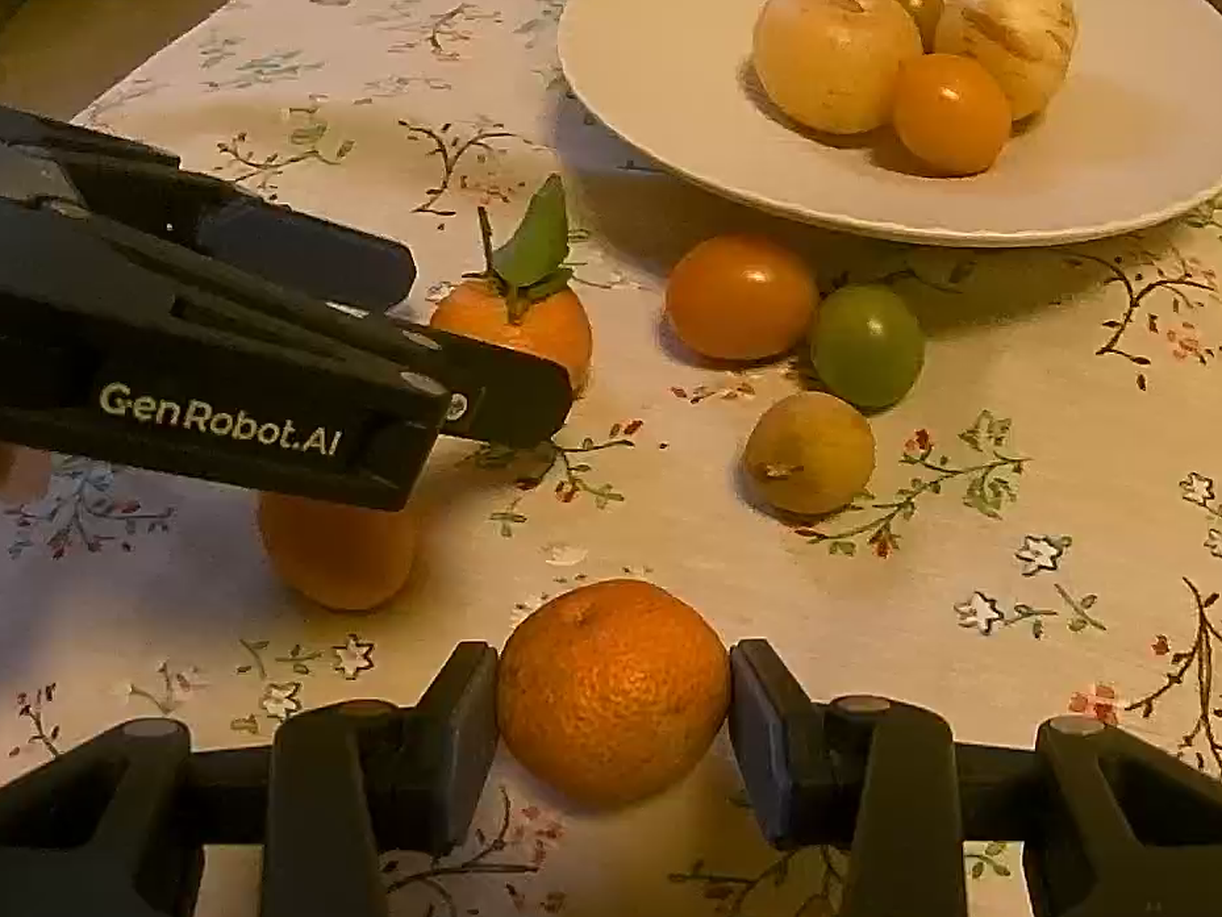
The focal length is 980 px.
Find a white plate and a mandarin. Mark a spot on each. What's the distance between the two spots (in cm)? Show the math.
White plate: at (660, 98), depth ≈ 26.6 cm
Mandarin: at (614, 691), depth ≈ 13.2 cm
Offset in the image plane ≈ 13.2 cm
Depth offset = 26.6 - 13.2 = 13.4 cm
Total distance = √(offset in the image plane² + depth offset²) = √(13.2² + 13.4²) = 18.8 cm
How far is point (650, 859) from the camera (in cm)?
16.1
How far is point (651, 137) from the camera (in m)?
0.235
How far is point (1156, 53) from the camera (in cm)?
25.6
